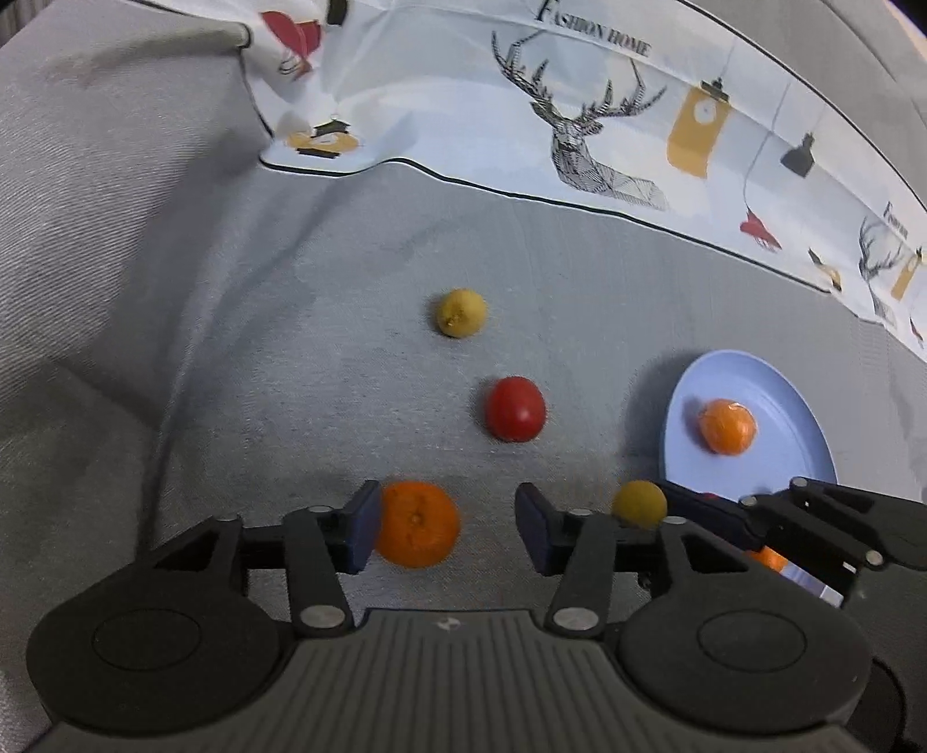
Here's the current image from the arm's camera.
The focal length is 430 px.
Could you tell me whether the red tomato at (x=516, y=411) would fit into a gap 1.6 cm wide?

No

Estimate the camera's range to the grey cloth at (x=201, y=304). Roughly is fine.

22 cm

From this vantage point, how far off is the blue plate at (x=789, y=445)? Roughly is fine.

27 cm

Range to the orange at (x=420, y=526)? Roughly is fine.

17 cm

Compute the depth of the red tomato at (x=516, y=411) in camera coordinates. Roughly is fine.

21 cm

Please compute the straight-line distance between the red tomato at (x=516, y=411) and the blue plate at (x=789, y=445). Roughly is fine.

25 cm

